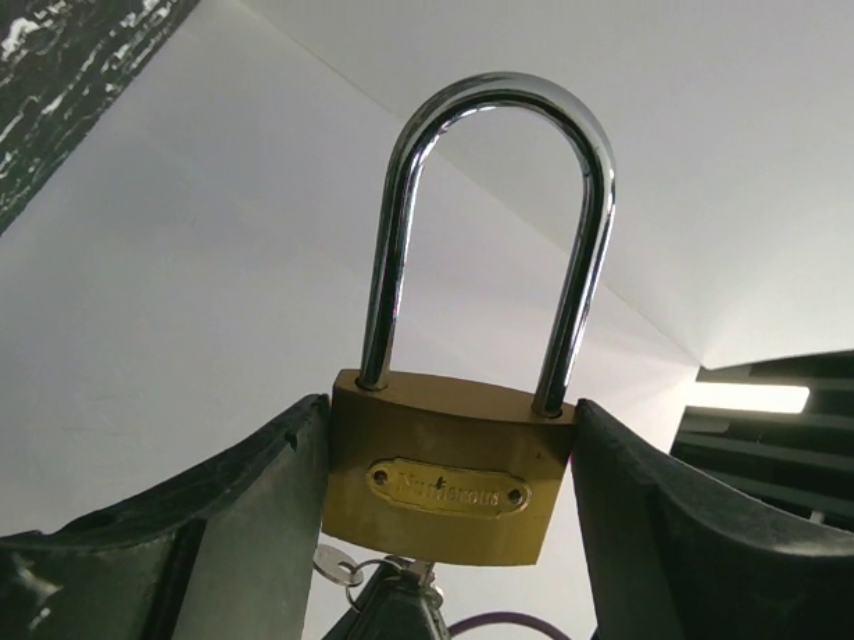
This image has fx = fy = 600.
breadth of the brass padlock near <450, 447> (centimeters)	4.7
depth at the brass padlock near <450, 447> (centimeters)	13.0
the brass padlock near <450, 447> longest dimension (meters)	0.105
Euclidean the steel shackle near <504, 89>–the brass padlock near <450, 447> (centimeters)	7.3
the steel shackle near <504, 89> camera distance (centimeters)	11.2
